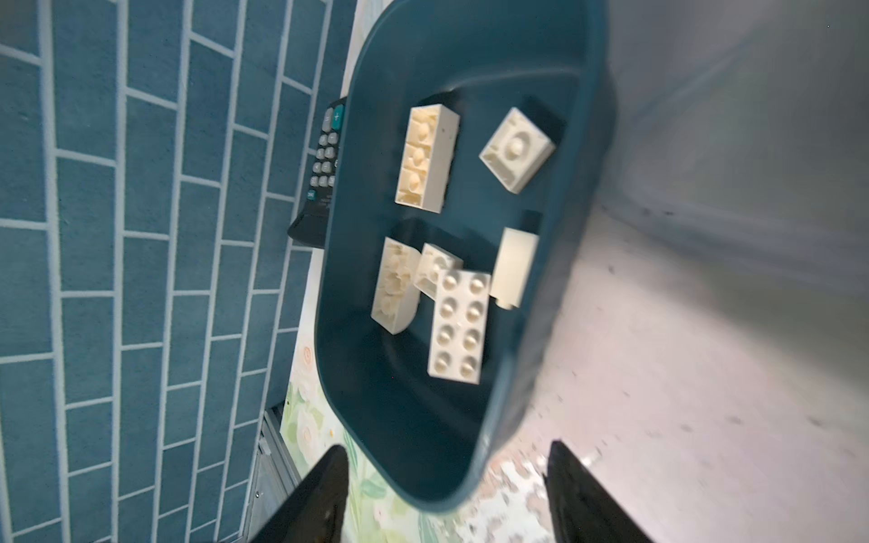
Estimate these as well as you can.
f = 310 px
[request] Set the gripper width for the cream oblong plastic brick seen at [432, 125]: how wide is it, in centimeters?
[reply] 3.5
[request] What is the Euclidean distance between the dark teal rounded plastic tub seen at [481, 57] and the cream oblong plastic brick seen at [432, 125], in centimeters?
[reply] 4.7
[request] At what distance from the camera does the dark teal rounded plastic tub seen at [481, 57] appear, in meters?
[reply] 0.188
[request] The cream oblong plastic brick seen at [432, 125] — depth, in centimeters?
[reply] 21.0
